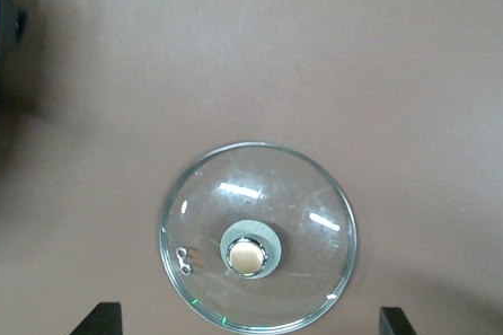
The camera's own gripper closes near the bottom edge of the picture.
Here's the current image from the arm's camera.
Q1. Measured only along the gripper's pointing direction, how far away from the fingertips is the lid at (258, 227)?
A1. 33.9 centimeters along the approach axis.

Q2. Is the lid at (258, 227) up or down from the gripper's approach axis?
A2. You'd move down.

